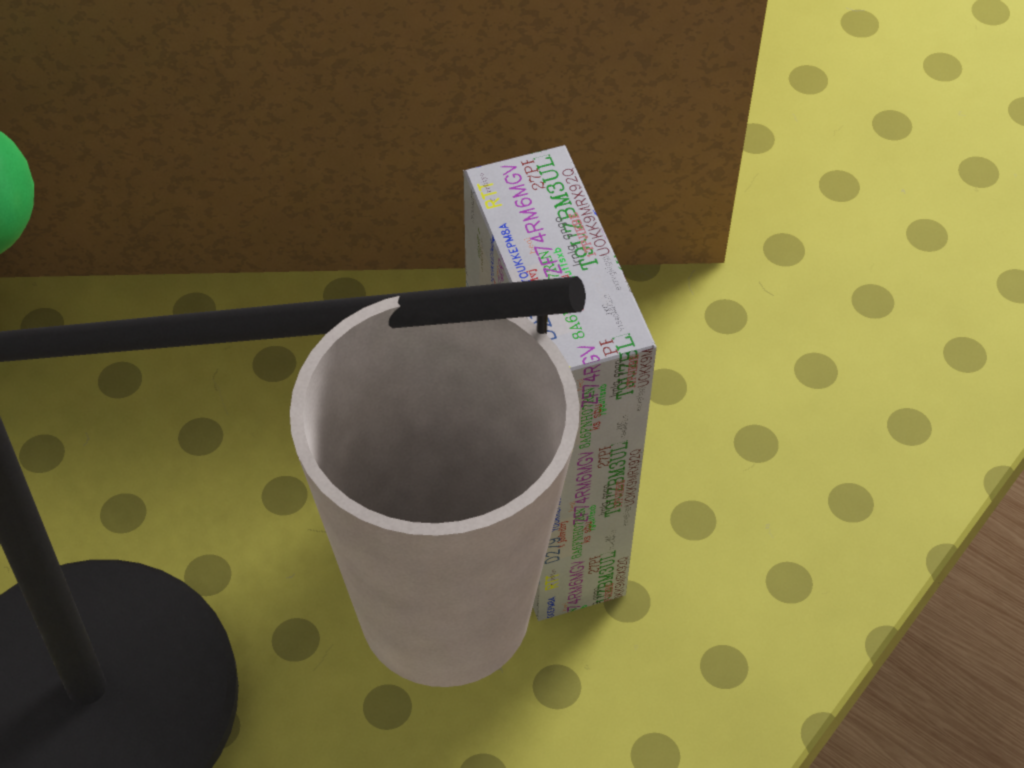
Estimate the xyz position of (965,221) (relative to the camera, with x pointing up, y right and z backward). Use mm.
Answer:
(73, 204, -864)

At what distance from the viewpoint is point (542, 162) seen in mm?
655

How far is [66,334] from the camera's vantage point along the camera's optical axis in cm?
50.8

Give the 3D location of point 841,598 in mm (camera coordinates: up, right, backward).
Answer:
(-85, 130, -759)

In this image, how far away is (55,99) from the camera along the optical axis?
2.454ft

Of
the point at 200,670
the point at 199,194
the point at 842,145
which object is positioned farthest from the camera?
the point at 842,145

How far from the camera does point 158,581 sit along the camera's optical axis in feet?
2.444

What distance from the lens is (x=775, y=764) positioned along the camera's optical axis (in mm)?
720

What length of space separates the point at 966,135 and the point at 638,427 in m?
0.320

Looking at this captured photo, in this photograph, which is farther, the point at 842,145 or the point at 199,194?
the point at 842,145

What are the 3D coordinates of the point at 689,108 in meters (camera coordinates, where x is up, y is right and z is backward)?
(0.110, 0.071, -0.764)

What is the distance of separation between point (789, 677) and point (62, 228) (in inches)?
14.01

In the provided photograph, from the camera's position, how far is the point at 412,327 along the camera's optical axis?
0.464 meters

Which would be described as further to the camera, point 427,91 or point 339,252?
point 339,252

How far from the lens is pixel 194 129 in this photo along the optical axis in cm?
76.5

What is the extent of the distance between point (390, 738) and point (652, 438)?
17.0cm

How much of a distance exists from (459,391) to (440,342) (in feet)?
0.062

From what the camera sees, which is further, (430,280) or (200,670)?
(430,280)

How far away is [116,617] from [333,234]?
0.631ft

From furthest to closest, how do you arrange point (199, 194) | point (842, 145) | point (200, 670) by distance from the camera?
point (842, 145) > point (199, 194) > point (200, 670)

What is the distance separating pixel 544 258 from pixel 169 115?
20.3 centimetres

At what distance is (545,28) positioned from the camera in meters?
0.724

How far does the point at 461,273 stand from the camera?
84.6 cm
